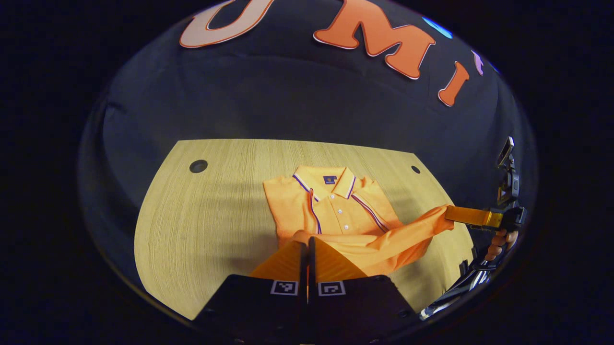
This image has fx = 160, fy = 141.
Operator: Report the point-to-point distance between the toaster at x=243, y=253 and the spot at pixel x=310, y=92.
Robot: The camera can't see the toaster from here.
Operator: Point to the worktop, then give the depth in millimetres.
Robot: x=211, y=220, 238 millimeters
Operator: What is the Euclidean distance between the spot at pixel x=324, y=276 and the spot at pixel x=265, y=136?
Robot: Straight line: 459 millimeters.
Operator: Where along the depth axis is the spot at pixel x=234, y=120, counting from the camera?
Robot: Approximately 400 millimeters.
